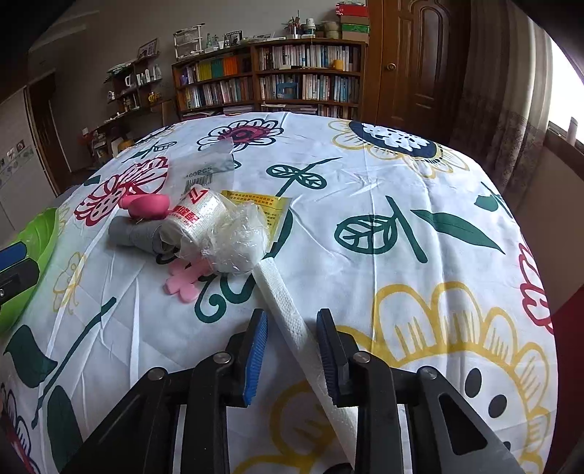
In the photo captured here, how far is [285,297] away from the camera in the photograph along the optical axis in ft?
0.431

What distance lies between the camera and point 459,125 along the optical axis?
3.610 ft

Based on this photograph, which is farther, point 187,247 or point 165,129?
point 165,129

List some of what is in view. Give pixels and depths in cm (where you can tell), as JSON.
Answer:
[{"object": "plastic-wrapped white ball", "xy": [237, 241], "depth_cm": 13.1}, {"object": "flowered tablecloth", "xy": [383, 175], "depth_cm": 22.8}, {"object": "white gauze strip", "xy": [288, 314], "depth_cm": 12.4}, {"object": "yellow packet", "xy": [263, 204]}]

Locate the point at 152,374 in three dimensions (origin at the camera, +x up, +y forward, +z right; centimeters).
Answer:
(-4.3, 6.2, -5.1)

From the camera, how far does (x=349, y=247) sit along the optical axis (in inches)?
6.36

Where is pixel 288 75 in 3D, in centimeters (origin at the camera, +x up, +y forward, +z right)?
(136.2, 127.6, -3.9)

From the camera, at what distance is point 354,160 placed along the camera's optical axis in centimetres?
24.9

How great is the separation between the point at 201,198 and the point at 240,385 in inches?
4.84

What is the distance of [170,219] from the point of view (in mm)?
133

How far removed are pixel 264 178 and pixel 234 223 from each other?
0.103 meters

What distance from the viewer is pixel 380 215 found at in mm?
183

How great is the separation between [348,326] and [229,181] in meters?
0.183

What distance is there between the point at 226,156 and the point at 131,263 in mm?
178

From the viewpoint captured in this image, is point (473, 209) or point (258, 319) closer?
point (258, 319)

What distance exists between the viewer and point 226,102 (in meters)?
1.508

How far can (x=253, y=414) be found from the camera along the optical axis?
9.3cm

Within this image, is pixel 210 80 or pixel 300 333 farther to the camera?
pixel 210 80
